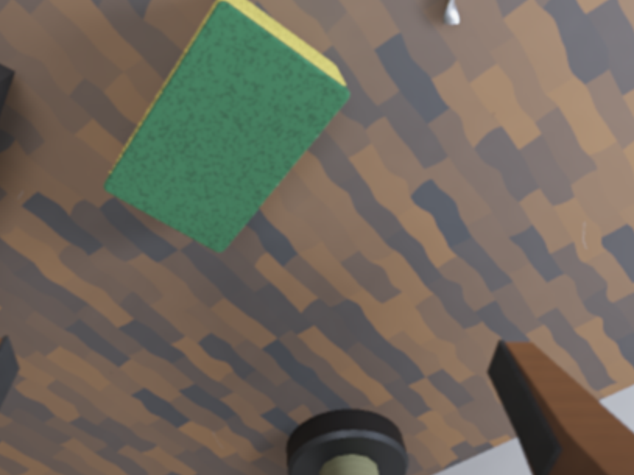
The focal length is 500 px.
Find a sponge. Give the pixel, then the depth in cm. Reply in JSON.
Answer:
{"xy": [226, 123], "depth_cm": 20.3}

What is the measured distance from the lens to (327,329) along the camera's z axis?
33.4 centimetres

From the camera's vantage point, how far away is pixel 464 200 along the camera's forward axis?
288 mm

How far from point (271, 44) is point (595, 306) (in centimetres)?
27.5

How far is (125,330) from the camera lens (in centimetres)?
31.8

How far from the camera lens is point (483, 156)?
10.74 inches

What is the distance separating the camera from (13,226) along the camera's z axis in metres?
0.265

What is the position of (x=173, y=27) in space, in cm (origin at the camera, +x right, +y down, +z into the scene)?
(-6.6, -9.7, 21.5)

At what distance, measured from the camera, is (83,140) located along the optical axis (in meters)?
0.241

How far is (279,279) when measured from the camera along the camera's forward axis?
0.306 m

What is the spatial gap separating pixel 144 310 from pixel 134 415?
0.102 metres

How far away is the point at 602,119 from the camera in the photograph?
268mm

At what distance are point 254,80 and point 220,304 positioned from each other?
16.3 centimetres

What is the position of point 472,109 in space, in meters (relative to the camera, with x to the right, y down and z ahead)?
(0.078, -0.065, 0.257)
